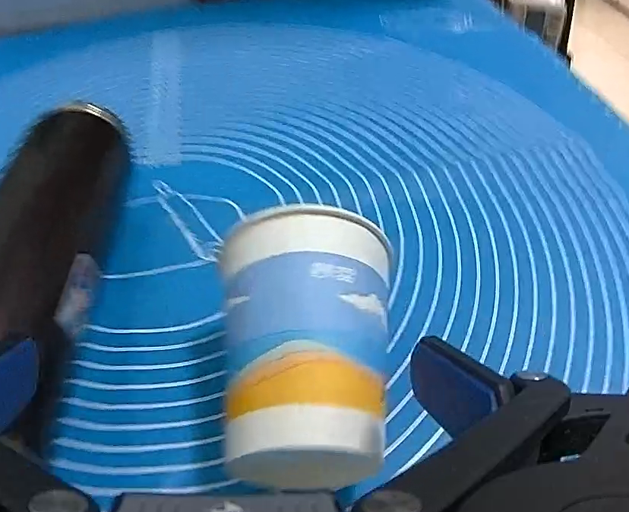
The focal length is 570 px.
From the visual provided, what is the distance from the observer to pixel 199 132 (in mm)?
369

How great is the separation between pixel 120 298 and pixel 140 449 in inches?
3.32

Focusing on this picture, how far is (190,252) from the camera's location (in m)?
0.289

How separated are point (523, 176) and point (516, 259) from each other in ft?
0.246

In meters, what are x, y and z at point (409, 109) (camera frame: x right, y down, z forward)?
(0.068, -0.101, 0.387)

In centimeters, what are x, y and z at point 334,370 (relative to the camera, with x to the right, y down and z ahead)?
(0.7, 3.6, 17.6)

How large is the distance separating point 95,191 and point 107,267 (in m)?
0.046

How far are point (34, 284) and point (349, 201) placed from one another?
0.178 meters

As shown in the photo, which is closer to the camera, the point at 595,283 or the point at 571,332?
the point at 571,332

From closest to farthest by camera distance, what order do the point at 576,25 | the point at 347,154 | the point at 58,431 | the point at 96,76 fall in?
1. the point at 58,431
2. the point at 347,154
3. the point at 96,76
4. the point at 576,25

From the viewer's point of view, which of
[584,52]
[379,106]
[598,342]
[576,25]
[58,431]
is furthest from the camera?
[576,25]

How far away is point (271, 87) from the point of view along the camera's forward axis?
16.17 inches

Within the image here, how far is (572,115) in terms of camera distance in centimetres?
38.6

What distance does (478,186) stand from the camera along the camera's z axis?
1.068ft

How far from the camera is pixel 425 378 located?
0.139 m

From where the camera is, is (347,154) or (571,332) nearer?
(571,332)

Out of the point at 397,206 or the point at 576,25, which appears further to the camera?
the point at 576,25

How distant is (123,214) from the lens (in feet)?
1.016

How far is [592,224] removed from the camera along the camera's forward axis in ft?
0.990

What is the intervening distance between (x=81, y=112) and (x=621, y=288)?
299 mm

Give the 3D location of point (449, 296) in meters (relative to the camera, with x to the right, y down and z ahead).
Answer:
(0.065, 0.020, 0.268)

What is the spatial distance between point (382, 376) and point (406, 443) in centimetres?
4.3

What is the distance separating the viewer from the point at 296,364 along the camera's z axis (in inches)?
6.89
